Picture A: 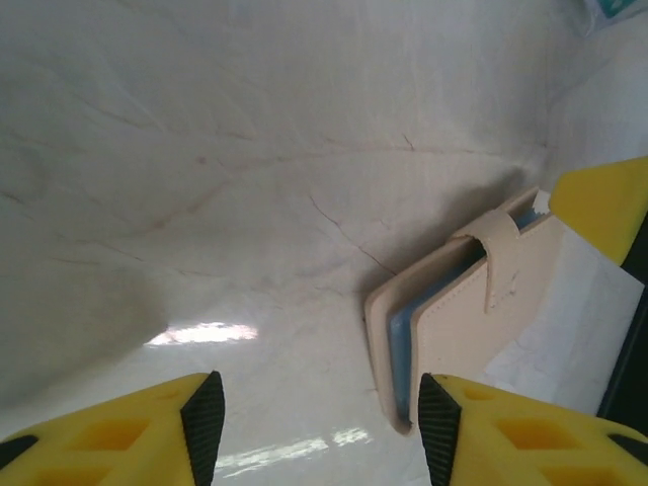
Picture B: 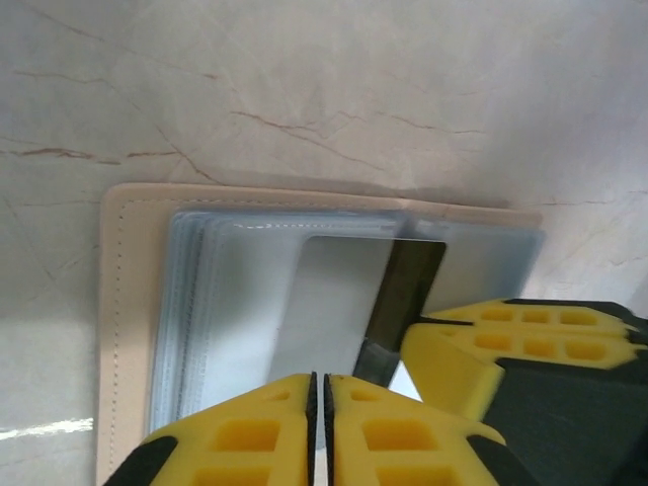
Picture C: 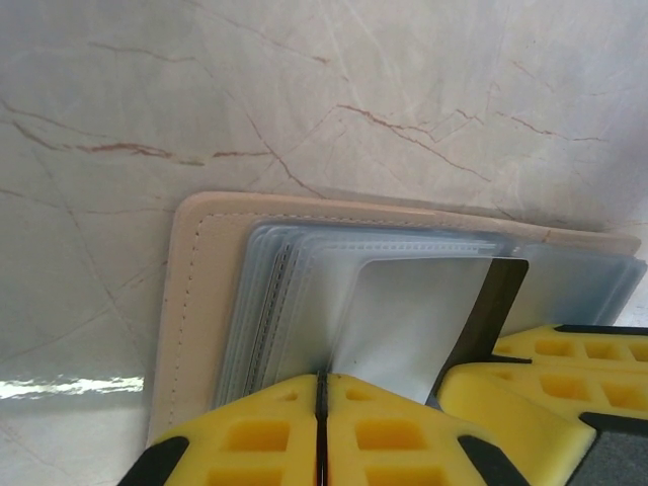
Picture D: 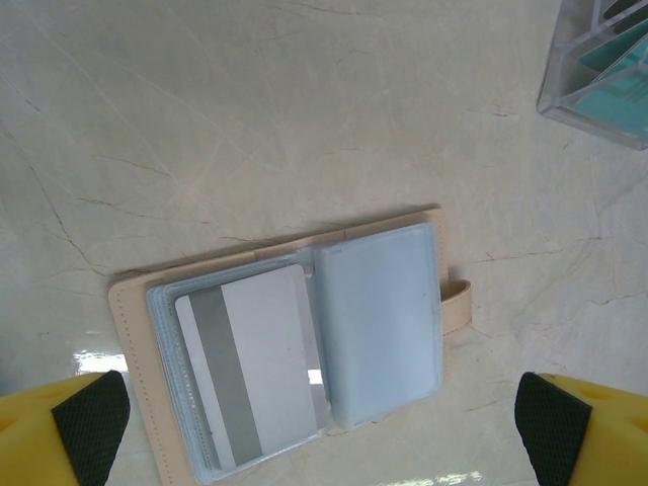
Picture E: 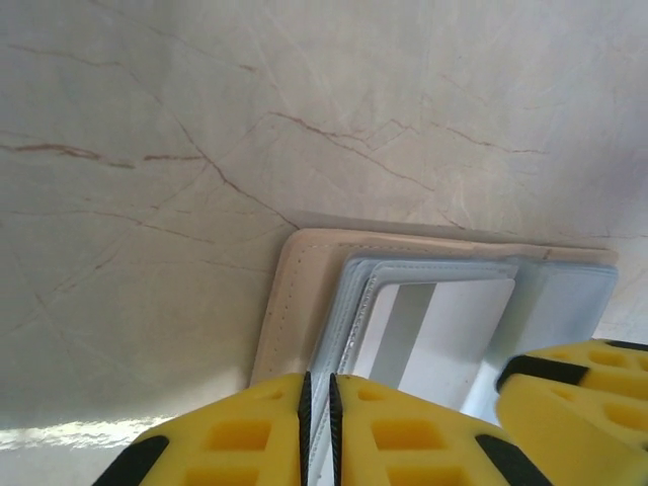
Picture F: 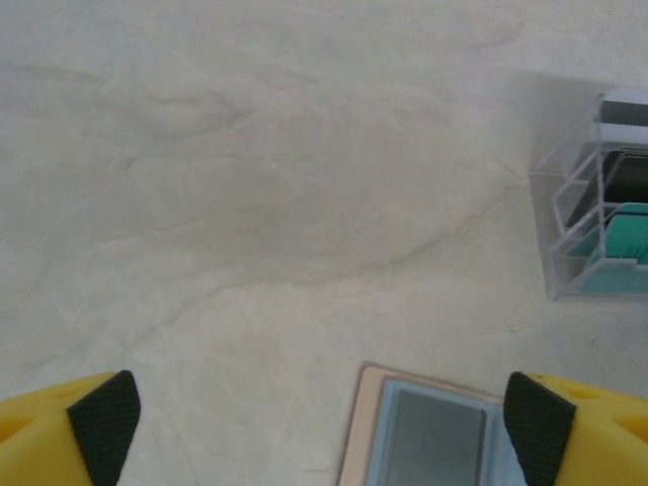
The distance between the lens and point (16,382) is 209 mm.
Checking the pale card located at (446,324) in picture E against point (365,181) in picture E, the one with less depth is point (365,181) in picture E.
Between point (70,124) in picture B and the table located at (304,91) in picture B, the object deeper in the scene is the table located at (304,91) in picture B.
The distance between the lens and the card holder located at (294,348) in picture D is 179 mm.
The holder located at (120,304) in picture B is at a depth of 96 mm.
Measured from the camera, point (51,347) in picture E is 74 mm away.
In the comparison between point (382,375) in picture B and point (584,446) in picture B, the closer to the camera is point (584,446) in picture B.
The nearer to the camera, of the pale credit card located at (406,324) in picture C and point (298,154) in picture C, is point (298,154) in picture C.
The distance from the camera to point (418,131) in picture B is 119 mm.
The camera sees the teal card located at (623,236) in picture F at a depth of 241 mm.
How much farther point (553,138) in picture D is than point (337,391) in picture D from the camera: 35 mm.
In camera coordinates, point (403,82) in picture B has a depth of 108 mm.
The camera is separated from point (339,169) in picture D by 180 mm.
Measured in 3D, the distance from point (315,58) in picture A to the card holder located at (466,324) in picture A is 112 mm.
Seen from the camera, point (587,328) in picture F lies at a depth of 266 mm.
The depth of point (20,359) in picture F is 212 mm.
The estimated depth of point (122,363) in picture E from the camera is 82 mm.
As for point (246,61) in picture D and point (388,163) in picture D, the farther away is point (388,163) in picture D.
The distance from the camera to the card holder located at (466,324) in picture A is 156 mm.
